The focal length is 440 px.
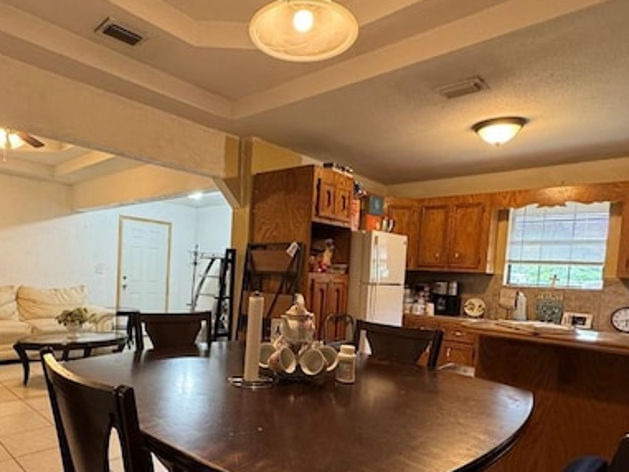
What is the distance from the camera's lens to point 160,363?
1727mm

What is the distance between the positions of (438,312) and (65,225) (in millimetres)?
5499

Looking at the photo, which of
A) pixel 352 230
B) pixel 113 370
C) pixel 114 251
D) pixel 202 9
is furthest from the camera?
pixel 114 251

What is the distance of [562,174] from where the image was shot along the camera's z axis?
491 cm

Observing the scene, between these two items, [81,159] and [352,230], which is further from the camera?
[81,159]

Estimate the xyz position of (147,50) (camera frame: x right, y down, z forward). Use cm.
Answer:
(-101, -109, 266)

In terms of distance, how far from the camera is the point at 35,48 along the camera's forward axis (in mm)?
2358

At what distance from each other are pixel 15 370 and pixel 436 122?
4961 mm

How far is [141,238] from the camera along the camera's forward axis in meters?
7.46

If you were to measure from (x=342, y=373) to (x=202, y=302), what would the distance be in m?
6.81

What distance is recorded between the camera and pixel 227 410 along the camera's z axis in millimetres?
1201

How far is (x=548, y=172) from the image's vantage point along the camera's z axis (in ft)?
16.4

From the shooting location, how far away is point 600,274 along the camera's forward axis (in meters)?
4.62

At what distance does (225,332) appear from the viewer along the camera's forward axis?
4.58m

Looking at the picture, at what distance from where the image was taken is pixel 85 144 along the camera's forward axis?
2.89 metres

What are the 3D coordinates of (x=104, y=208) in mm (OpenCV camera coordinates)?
(-3173, -407, 6334)

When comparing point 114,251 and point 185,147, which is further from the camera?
point 114,251

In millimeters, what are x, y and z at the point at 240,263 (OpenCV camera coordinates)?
(-722, 271, 4130)

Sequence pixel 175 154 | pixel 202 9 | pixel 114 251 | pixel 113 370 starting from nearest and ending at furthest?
pixel 113 370 < pixel 202 9 < pixel 175 154 < pixel 114 251

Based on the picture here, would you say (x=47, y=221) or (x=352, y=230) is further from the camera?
(x=47, y=221)

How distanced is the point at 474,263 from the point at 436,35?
2.92 m

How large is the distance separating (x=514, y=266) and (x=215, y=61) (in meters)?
3.77

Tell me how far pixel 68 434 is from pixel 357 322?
5.91ft
